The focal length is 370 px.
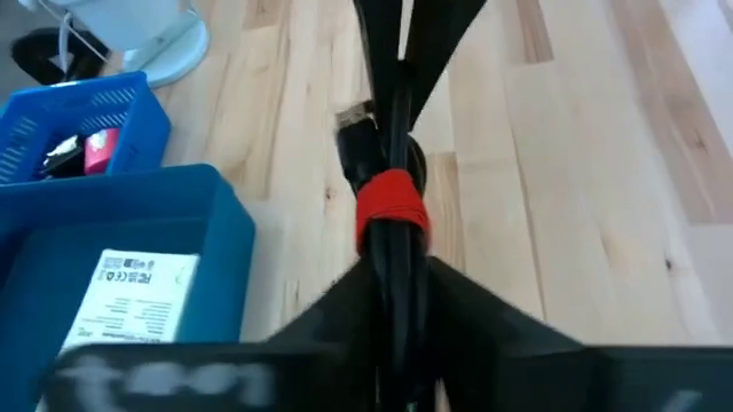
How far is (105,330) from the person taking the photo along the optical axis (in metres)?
0.25

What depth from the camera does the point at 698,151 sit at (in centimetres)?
24.9

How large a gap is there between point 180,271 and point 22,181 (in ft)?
0.74

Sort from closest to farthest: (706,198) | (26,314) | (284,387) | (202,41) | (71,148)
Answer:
1. (284,387)
2. (706,198)
3. (26,314)
4. (71,148)
5. (202,41)

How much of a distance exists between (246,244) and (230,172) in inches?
3.31

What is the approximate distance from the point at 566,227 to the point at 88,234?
0.39m

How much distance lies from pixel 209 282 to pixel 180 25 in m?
0.30

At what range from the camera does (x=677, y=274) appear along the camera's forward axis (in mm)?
222

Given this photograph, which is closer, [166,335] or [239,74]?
[166,335]

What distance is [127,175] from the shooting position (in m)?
0.26

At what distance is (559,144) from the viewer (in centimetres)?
27.3

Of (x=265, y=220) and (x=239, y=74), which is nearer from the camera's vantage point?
(x=265, y=220)

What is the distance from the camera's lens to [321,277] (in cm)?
27.1

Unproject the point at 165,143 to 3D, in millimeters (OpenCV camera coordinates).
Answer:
(-198, -64, 360)

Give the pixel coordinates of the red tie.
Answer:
(391,213)

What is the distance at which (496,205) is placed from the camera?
0.26 m

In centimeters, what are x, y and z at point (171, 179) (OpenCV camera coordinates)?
(-13.9, -2.2, 26.1)

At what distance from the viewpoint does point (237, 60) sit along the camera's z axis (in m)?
0.39
